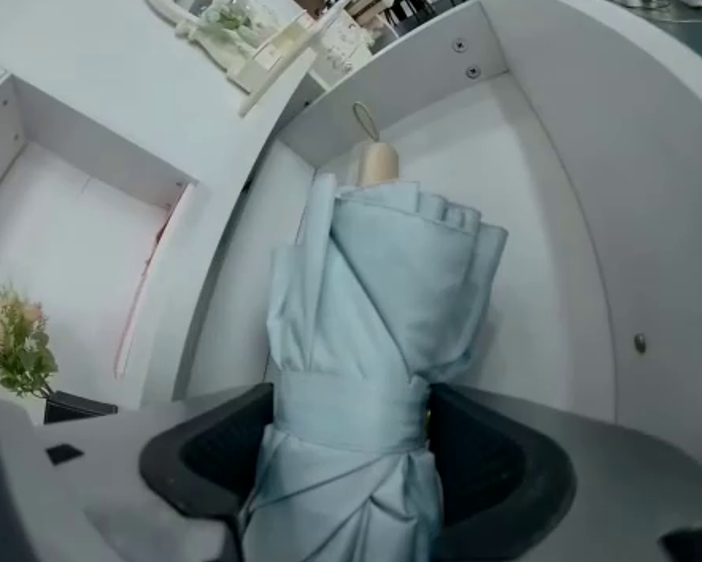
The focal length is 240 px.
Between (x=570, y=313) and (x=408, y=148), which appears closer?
(x=570, y=313)

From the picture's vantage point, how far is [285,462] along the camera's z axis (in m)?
0.069

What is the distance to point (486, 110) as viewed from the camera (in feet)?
0.558

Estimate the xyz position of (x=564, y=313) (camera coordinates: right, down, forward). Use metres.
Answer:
(0.113, 0.019, 0.102)

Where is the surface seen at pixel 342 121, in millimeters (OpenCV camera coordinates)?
(-11, -198, 261)

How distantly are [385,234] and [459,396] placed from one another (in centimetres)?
5.9

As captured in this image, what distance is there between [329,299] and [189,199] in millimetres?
513

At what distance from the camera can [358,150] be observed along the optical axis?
286 mm

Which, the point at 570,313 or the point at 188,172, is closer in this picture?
the point at 570,313

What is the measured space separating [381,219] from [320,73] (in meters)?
0.839

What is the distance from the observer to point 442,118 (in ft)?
0.670

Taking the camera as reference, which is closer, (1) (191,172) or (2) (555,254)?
(2) (555,254)

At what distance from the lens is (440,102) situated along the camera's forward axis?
0.697 feet

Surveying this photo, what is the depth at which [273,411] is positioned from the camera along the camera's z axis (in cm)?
8.7

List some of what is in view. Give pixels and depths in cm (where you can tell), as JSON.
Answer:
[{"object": "handle", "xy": [374, 161]}, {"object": "drawer", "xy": [531, 184], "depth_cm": 13.1}]

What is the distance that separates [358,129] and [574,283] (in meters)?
0.281

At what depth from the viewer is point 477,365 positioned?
4.93 inches

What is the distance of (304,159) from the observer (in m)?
0.325
